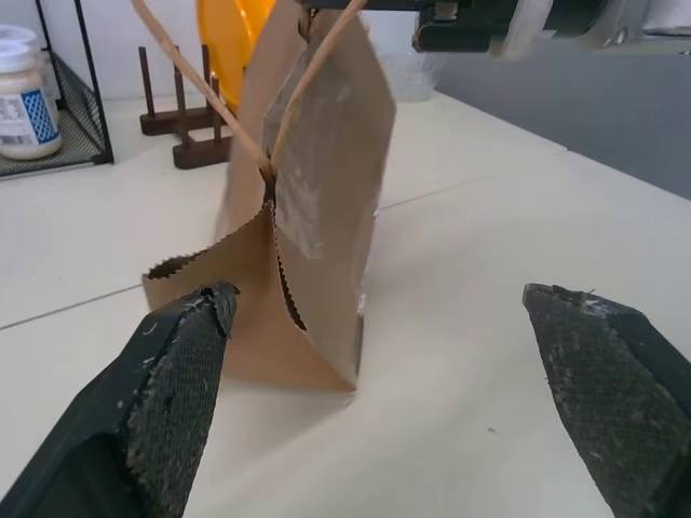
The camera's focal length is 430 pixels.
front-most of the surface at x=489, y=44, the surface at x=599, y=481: the surface at x=599, y=481
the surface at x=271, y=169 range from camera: 14.1 centimeters
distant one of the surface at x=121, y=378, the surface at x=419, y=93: the surface at x=419, y=93
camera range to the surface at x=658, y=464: 6.2 centimeters
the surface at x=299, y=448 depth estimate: 23.0 centimeters
